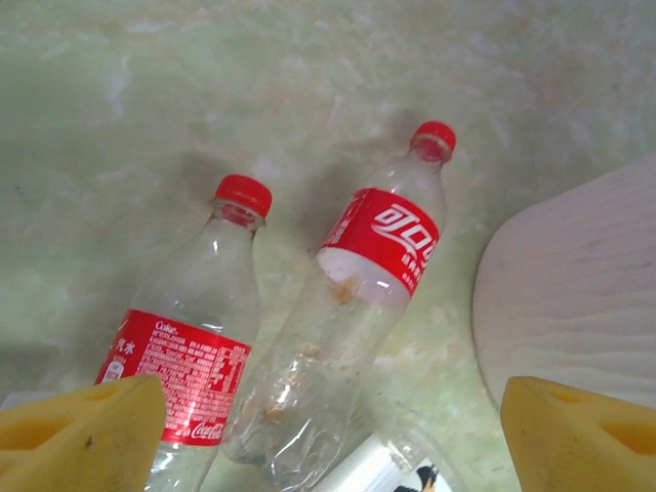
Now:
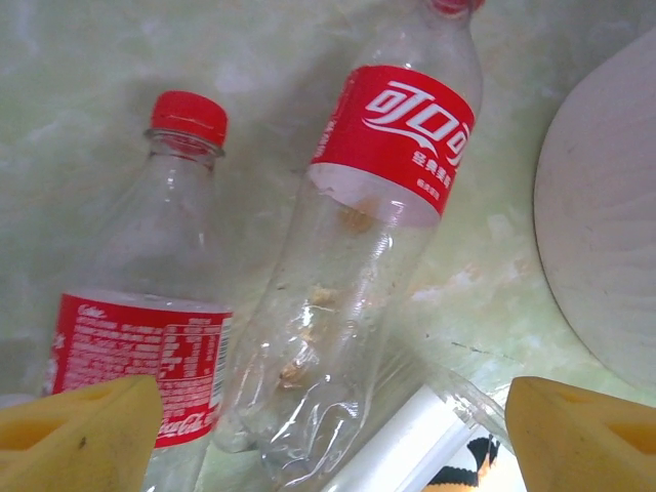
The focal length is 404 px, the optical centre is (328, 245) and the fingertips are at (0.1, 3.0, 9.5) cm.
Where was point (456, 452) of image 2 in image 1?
[405, 478]
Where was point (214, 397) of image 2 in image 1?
[230, 414]
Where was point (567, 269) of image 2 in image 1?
[492, 347]
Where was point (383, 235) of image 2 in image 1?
[372, 308]
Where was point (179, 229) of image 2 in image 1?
[227, 275]
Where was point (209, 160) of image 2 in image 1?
[254, 228]
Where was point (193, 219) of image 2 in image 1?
[237, 270]
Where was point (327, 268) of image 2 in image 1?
[320, 327]
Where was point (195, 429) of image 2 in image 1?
[217, 437]
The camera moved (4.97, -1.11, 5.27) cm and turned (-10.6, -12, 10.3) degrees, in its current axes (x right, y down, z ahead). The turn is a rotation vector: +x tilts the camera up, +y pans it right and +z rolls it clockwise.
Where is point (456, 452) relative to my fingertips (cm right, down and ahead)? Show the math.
In image 1: (405, 478)
Lens distortion: small
With the camera's turn undone = (405, 478) rotated by (10.6, 12, -10.3) degrees = (522, 376)
Shift in y = 376 - 452 = -76 px
Pixels from centre = 376 - 245 = 131 px
Depth = (focal length · move down - pixels from centre · move ahead) / shift = (404 · (-1.11) - 131 · 5.27) / (-76) = (-448.44 - 690.37) / (-76) = -1138.81 / (-76) = 15.0 cm
Right of the camera = (x - centre x) · depth / focal length = (456 - 328) · 15.0 / 404 = 4.8 cm
Down from the camera = (y - centre y) · depth / focal length = (452 - 245) · 15.0 / 404 = 7.7 cm
From the fingertips = (right, down, depth) - fingertips = (4.8, 7.7, 15.0) - (0.1, 3.0, 9.5) = (4.7, 4.7, 5.5) cm
If I closed now, would that point be between the fingertips? no
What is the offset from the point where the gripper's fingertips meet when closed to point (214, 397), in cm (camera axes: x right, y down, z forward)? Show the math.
In image 1: (230, 414)
Lens distortion: small
With the camera's turn undone = (230, 414) rotated by (10.6, 12, -10.3) degrees = (342, 335)
Shift in x = 342 - 214 = 128 px
Pixels from centre = 342 - 328 = 14 px
Depth = (focal length · move right - pixels from centre · move ahead) / shift = (404 · 4.97 - 14 · 5.27) / 128 = (2007.88 - 73.78) / 128 = 1934.1 / 128 = 15.1 cm
Right of the camera = (x - centre x) · depth / focal length = (214 - 328) · 15.1 / 404 = -4.3 cm
Down from the camera = (y - centre y) · depth / focal length = (397 - 245) · 15.1 / 404 = 5.7 cm
From the fingertips = (right, down, depth) - fingertips = (-4.3, 5.7, 15.1) - (0.1, 3.0, 9.5) = (-4.4, 2.7, 5.6) cm
If I closed now, would that point be between the fingertips? no
